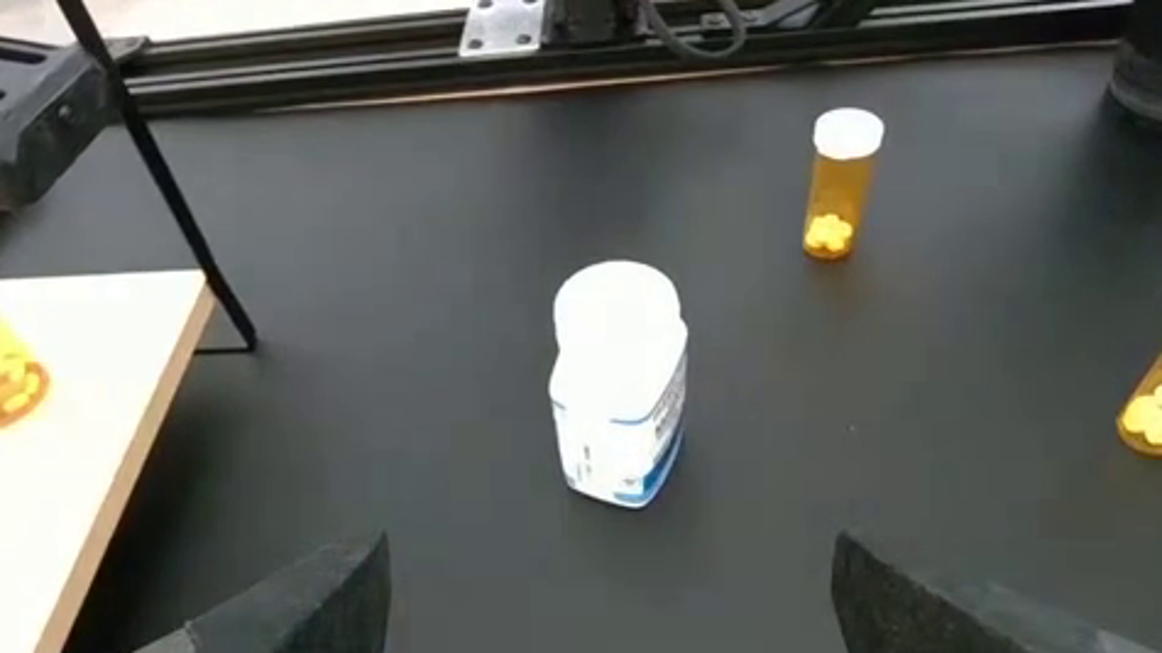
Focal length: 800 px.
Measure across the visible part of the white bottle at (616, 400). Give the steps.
Actual size ≈ 9.1 cm
Endpoints: (610, 503), (625, 259)
Apparent size = √((625 − 610)² + (503 − 259)²) = 244 px
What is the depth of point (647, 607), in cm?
27.9
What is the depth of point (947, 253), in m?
0.363
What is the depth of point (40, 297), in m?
0.357
